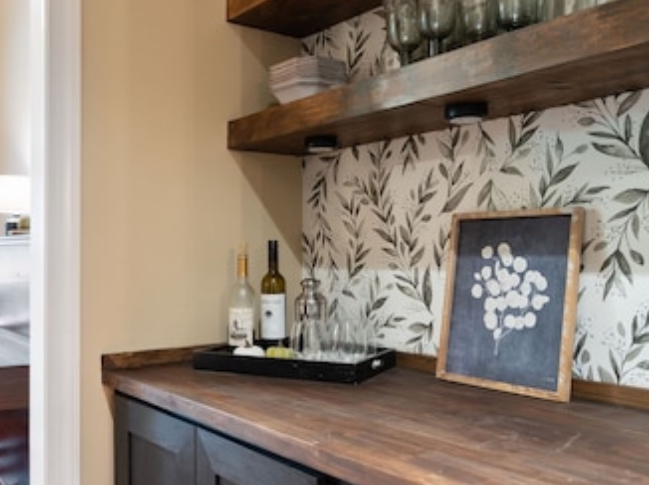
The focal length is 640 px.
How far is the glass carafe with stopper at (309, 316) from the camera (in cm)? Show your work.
Edges: (312, 276), (308, 356)
True size ≈ 21.8 cm
Size in the image = √((312 − 308)² + (356 − 276)²) = 80 px
Distance = focal length × true size ÷ size in the image = 640 × 21.8 ÷ 80 = 174.4 cm
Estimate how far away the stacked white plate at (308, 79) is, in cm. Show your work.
Edges: (269, 89), (345, 63)
True size ≈ 22.0 cm
Size in the image = √((345 − 269)² + (89 − 63)²) = 80 px
Distance = focal length × true size ÷ size in the image = 640 × 22.0 ÷ 80 = 176.0 cm
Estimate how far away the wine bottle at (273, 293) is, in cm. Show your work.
Edges: (273, 239), (273, 346)
True size ≈ 29.8 cm
Size in the image = 346 − 239 = 107 px
Distance = focal length × true size ÷ size in the image = 640 × 29.8 ÷ 107 = 178.2 cm
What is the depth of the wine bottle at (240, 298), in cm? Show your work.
Edges: (244, 250), (242, 347)
True size ≈ 27.9 cm
Size in the image = √((244 − 242)² + (347 − 250)²) = 97 px
Distance = focal length × true size ÷ size in the image = 640 × 27.9 ÷ 97 = 184.1 cm
